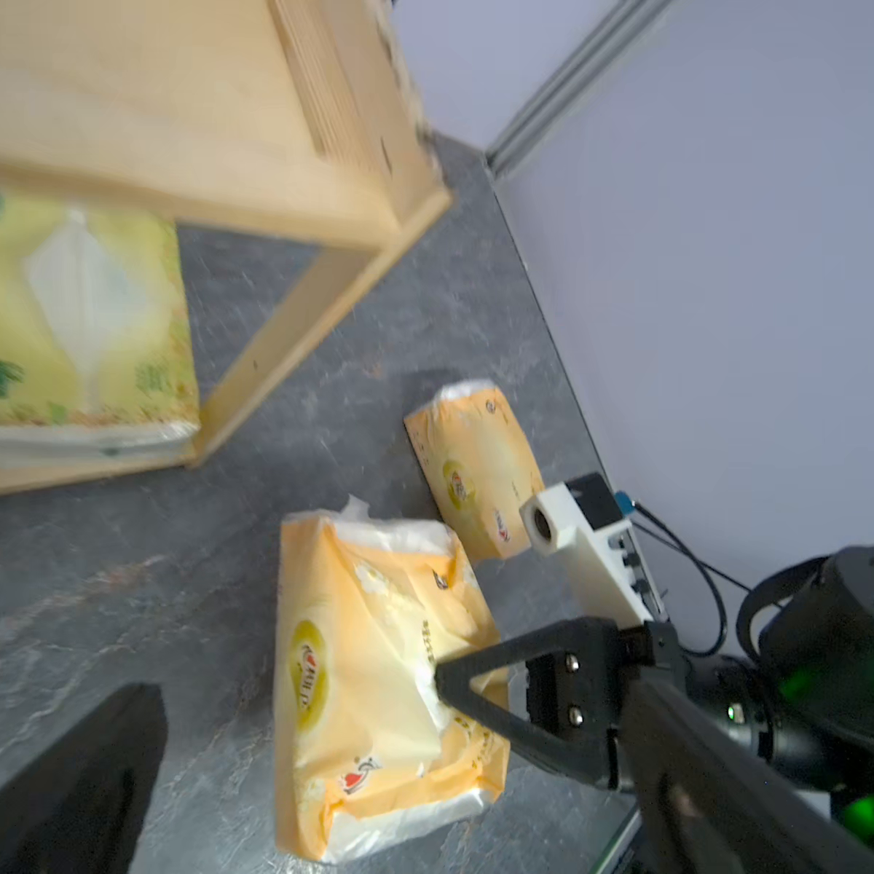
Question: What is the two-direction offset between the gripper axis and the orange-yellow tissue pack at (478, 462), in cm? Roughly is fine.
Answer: Right: 8 centimeters, down: 11 centimeters.

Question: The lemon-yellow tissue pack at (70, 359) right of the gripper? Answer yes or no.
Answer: No.

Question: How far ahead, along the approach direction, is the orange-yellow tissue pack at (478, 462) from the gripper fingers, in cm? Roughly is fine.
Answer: Approx. 28 centimeters.

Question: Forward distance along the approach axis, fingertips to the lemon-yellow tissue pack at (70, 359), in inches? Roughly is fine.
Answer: Approx. 6 inches.

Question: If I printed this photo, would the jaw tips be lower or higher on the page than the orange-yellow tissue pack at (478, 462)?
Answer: Lower.

